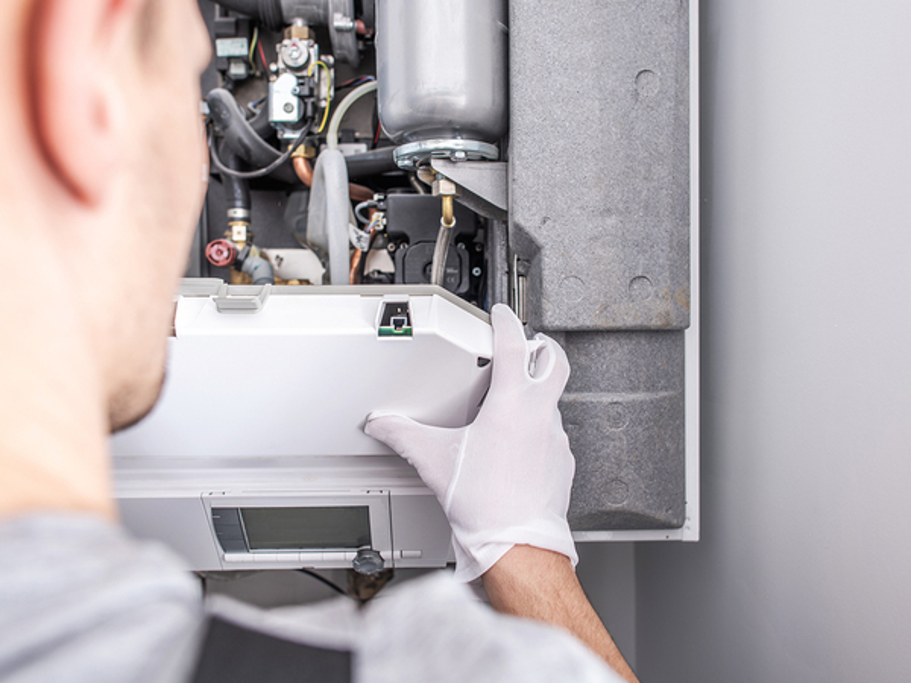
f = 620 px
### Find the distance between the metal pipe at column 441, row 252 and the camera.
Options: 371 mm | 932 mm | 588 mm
588 mm

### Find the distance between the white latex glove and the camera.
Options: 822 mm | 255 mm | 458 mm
458 mm

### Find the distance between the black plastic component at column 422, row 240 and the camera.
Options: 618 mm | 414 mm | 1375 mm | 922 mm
618 mm

